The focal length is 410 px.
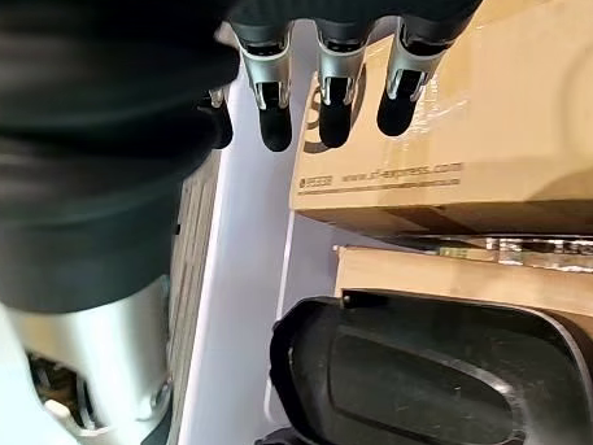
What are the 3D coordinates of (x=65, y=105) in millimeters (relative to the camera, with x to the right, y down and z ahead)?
(-29, -15, 53)

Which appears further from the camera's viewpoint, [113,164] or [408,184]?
[408,184]

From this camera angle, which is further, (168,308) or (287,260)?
(287,260)

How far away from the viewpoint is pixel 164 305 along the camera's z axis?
82 millimetres

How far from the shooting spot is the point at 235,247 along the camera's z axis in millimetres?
317

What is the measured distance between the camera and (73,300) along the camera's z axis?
6.8 centimetres

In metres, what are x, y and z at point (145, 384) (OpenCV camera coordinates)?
(-0.030, 0.033, 0.085)

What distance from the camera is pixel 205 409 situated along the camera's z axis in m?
0.319

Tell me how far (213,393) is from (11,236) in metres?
0.293

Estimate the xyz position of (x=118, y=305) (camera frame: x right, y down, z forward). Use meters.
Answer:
(-0.030, 0.014, 0.072)

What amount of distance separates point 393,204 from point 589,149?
3.98 inches

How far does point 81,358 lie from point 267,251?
10.17 inches

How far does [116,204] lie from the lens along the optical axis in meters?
0.060

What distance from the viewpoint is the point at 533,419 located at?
0.193 meters

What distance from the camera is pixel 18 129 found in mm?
54

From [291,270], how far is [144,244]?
0.920 feet

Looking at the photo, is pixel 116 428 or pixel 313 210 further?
pixel 313 210

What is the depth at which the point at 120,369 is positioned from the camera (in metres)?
0.079

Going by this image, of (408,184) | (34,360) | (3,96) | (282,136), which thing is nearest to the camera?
(3,96)

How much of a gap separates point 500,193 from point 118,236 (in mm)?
190

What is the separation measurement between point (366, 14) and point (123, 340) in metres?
0.080

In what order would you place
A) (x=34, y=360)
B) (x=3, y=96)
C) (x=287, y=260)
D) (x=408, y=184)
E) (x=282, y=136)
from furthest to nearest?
1. (x=287, y=260)
2. (x=408, y=184)
3. (x=282, y=136)
4. (x=34, y=360)
5. (x=3, y=96)

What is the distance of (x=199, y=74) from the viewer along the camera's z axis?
0.200 feet
